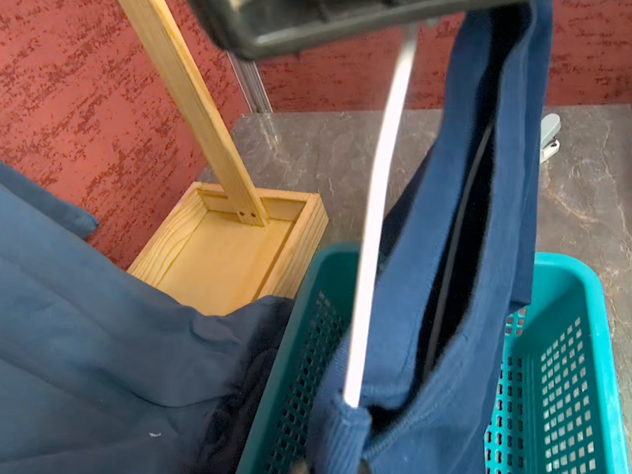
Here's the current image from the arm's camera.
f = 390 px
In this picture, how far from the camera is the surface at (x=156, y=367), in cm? I'd estimate 39.7 centimetres.
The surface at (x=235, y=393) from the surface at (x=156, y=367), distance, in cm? About 8.4 centimetres apart.
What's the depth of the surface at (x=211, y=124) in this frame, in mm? Looks like 498 millimetres.
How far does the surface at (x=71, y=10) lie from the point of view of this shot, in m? I'd estimate 0.531 metres.
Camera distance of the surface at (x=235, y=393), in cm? The camera is 40.4 centimetres from the surface at (x=235, y=393).
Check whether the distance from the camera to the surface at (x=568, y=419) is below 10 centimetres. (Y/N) N
